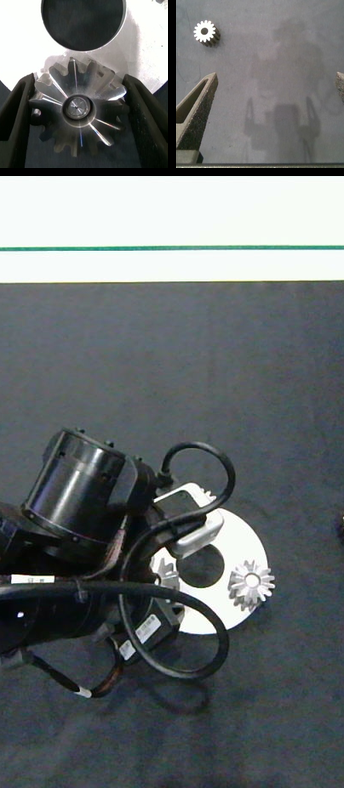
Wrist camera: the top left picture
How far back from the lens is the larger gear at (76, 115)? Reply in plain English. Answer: 10.2 cm, roughly.
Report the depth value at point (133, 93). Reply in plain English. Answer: Looks like 10.8 cm.
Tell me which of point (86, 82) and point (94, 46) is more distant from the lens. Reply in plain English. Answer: It would be point (94, 46).
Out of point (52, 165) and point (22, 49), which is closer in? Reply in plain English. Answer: Point (22, 49), it seems.
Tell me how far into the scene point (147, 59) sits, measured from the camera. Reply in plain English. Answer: Looks like 12.5 cm.
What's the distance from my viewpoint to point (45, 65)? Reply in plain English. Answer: Maybe 12.1 cm.
